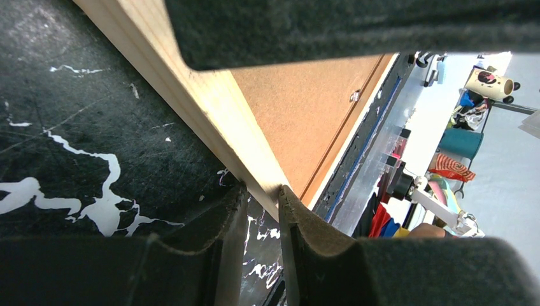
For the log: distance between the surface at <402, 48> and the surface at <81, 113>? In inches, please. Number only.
2.9
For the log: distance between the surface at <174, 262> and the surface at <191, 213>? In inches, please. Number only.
3.3
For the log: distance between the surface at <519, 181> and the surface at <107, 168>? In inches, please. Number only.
119.3
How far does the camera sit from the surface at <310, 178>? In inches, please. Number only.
8.4
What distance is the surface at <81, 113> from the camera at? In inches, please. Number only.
2.7
